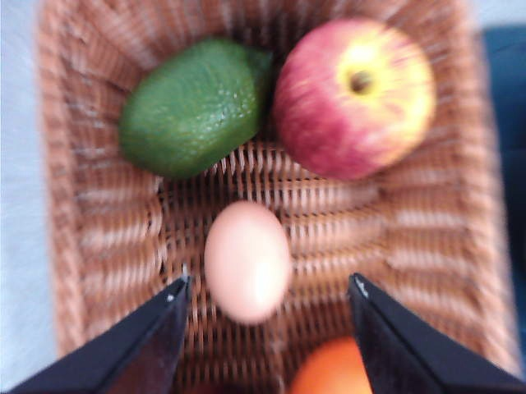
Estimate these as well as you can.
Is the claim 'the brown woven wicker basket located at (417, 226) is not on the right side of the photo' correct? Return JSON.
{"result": "no"}
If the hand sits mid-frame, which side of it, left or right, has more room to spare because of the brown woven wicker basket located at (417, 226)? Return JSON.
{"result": "left"}
